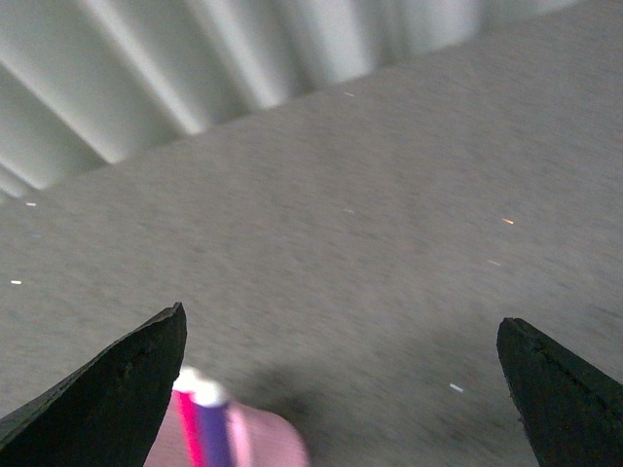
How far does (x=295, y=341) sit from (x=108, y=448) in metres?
0.252

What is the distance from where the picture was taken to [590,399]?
72mm

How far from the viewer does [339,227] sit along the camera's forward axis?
0.366 m

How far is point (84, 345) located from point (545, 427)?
1.380 feet

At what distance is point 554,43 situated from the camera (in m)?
0.411

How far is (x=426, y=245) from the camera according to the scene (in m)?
0.326

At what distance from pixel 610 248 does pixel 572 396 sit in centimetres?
26.1

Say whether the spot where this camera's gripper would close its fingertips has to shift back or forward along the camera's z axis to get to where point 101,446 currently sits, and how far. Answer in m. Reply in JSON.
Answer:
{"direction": "back", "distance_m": 0.034}

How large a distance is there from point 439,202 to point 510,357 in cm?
26.4

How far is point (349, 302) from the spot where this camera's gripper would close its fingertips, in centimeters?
22.3

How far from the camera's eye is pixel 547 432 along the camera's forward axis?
0.273ft

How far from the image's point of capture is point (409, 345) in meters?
0.285

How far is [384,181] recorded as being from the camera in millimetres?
379

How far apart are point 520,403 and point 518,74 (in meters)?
0.412

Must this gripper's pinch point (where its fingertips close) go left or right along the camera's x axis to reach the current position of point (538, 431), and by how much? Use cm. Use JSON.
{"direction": "right", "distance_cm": 4.3}

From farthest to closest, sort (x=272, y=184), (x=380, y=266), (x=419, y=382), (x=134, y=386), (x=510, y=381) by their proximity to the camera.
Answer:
1. (x=272, y=184)
2. (x=380, y=266)
3. (x=419, y=382)
4. (x=510, y=381)
5. (x=134, y=386)

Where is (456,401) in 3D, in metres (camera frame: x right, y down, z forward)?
(0.096, 0.108, 0.255)

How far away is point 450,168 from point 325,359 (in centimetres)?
20.8

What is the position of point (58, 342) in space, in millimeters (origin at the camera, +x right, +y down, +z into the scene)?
(-265, 110, 403)

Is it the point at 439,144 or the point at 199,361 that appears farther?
the point at 439,144

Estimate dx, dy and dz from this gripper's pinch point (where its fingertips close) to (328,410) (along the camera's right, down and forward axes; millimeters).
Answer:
(4, 101, 178)

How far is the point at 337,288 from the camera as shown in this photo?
0.331 meters

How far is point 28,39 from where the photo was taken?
16.50 inches

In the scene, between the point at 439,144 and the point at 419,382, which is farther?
the point at 439,144

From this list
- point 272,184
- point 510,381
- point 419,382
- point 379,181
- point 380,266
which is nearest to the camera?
point 510,381

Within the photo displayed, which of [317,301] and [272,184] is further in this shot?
[272,184]

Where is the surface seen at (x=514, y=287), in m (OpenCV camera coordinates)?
(0.149, 0.036, 0.284)
